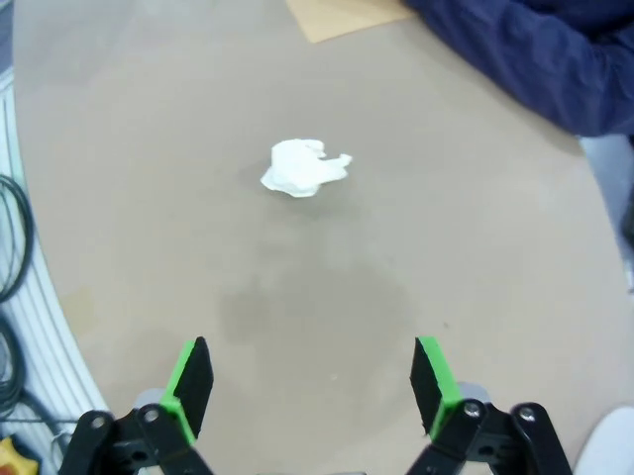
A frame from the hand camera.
1. how far away is the surface at 307,248 from the camera in this shot
(in centimeters) Reply in plain English.
Depth: 31 centimetres.
2. What's the range from the camera to the surface at 330,122 in centimeters? Reply in plain English.
Roughly 32 centimetres.
3. Which has the larger depth value, the surface at 529,425 or the surface at 507,328? Reply in plain English.
The surface at 507,328 is further.
4. Measure the straight-line distance from the surface at 170,56 to the surface at 525,159. (in centimeters) Reply in plain English.
Somewhere around 38 centimetres.
5. Estimate how far the surface at 373,261 lies from the surface at 507,328 in the physical scene. (in centimeters) Reply in plain English.
About 15 centimetres.
6. In this picture, how far from the camera is the surface at 170,56 in centimeters? Reply in plain English.
Close to 31 centimetres.
7. How far back from the lens is the surface at 525,159 in centimeters? Reply in plain English.
It's about 32 centimetres away.
8. Tell me how far it is between the surface at 307,248 and the surface at 330,122. (in centimeters) Reply in plain English.
My estimate is 12 centimetres.
